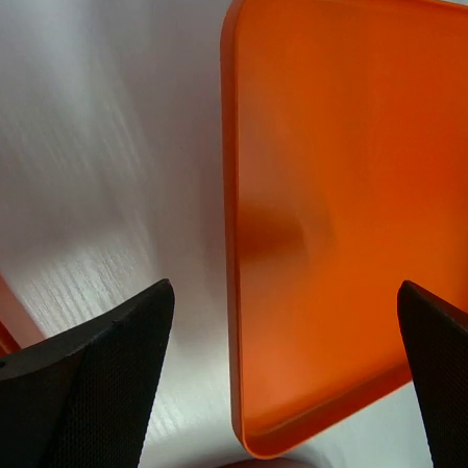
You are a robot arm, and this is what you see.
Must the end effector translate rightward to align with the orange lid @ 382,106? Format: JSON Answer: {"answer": true}
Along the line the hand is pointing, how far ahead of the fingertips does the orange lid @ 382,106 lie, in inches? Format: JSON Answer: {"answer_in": 3}
